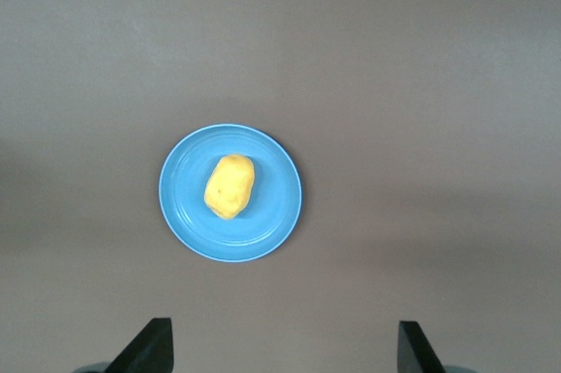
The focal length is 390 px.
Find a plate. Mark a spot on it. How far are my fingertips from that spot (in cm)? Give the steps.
Where the fingertips would meet: at (289, 328), depth ≈ 16.4 cm
Plate: at (249, 236), depth ≈ 56.1 cm
Ahead = object depth − fingertip depth = 56.1 − 16.4 = 39.7 cm
Right of the fingertips ≈ -8.5 cm
Down from the fingertips ≈ 1.0 cm
Straight-line distance = √(ahead² + right² + down²) = √(39.7² + (-8.5)² + 1.0²) = 40.6 cm
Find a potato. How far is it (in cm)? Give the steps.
Location: (229, 187)
Edges: (217, 214), (245, 157)
Size in the image = √((245 − 217)² + (214 − 157)²) = 64 px
Actual size ≈ 8.6 cm
Depth = focal length × actual size / size in the image = 390 × 8.6 / 64 = 52.4 cm
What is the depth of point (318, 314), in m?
0.591
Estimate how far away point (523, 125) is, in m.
0.534
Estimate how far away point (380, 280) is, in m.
0.580
